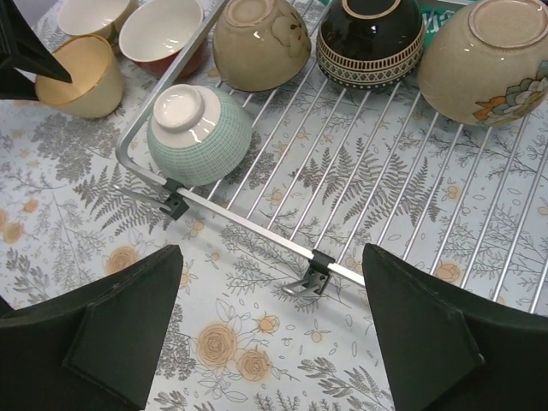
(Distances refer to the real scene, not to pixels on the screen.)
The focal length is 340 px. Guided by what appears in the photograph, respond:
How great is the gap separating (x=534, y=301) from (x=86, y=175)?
506 mm

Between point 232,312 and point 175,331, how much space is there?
0.205 ft

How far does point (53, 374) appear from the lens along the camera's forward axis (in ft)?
0.21

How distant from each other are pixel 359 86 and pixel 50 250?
406mm

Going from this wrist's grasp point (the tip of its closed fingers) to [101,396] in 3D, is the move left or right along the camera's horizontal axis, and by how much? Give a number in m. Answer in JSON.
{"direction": "left", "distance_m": 0.041}

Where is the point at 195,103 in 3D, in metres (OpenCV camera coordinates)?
(-0.072, -0.097, 0.306)

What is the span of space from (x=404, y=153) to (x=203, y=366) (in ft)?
0.97

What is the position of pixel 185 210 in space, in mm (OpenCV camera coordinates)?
(-88, 1, 333)

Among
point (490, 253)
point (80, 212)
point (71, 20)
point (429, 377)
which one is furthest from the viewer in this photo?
point (71, 20)

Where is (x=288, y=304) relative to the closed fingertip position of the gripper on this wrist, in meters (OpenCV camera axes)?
(0.016, 0.073, 0.175)

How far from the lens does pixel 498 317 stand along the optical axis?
0.07m

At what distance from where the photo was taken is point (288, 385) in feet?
0.98

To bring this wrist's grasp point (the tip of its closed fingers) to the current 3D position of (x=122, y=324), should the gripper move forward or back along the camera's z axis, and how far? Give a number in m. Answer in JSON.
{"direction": "back", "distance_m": 0.058}

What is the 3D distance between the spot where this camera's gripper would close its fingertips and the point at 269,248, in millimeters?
201

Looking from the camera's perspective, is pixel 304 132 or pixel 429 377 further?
pixel 304 132

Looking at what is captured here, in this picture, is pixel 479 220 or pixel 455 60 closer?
pixel 455 60

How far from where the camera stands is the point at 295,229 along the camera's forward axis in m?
0.34

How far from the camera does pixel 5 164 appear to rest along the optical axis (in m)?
0.48

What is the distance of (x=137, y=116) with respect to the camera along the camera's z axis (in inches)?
12.82

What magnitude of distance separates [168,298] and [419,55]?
32.6 cm

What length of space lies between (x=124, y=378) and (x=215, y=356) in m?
0.25

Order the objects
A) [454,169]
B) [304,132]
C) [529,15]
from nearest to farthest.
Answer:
1. [529,15]
2. [454,169]
3. [304,132]

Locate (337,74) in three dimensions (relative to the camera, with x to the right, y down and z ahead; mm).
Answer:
(64, -136, 339)

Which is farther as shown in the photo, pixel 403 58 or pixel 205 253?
pixel 205 253

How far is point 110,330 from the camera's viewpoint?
0.09 meters

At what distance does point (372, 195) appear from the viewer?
13.51 inches

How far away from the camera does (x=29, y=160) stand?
473 mm
